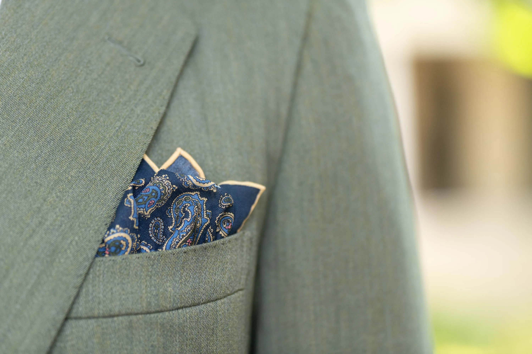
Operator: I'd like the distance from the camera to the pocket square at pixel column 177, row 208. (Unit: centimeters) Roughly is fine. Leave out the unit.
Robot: 38
